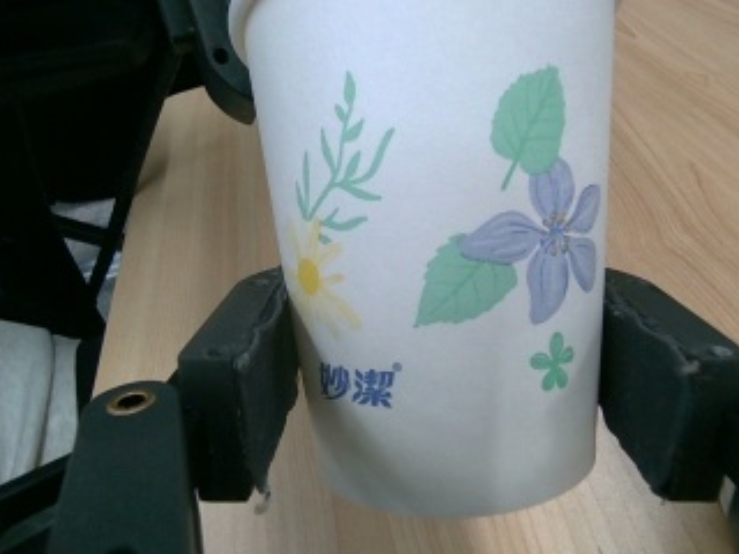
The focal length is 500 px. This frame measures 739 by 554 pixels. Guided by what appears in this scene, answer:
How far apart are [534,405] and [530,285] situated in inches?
0.71

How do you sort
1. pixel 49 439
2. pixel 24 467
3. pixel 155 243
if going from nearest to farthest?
pixel 24 467 < pixel 49 439 < pixel 155 243

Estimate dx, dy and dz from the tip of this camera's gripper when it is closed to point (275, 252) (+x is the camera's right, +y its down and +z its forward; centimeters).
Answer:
(-7.1, -2.1, 19.5)

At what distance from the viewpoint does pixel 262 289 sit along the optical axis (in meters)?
0.087

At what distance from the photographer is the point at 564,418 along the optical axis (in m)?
0.073

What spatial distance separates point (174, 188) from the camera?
0.376 meters

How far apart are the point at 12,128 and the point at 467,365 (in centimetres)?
41.2

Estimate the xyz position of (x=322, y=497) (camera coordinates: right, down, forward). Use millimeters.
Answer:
(-19, 89, 204)

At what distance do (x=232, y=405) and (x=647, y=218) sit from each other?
0.260 m

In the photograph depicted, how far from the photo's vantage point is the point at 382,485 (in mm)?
77

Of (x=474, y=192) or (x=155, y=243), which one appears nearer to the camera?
(x=474, y=192)

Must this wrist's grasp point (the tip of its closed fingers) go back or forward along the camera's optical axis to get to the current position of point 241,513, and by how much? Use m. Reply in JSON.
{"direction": "forward", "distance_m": 0.096}

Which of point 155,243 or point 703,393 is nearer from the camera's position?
point 703,393

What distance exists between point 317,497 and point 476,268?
0.173 m

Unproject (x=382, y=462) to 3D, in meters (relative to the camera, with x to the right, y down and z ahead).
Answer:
(0.002, 0.028, 0.075)

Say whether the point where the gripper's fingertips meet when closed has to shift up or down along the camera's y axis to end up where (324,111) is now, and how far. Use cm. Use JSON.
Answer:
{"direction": "up", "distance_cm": 2.7}

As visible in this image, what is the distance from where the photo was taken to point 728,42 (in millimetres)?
349

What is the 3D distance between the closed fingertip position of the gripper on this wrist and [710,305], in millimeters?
177

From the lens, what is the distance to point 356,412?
7.4cm

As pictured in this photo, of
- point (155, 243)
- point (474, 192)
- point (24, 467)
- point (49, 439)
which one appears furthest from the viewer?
point (155, 243)

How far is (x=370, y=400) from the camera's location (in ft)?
0.235

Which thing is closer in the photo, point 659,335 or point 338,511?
point 659,335

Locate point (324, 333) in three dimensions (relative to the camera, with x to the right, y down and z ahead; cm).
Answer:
(-0.6, 0.8, 7.3)

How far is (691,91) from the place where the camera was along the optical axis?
0.322m

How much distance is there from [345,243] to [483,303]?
0.063ft

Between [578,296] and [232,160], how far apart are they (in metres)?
0.353

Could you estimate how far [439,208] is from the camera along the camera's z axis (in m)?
0.060
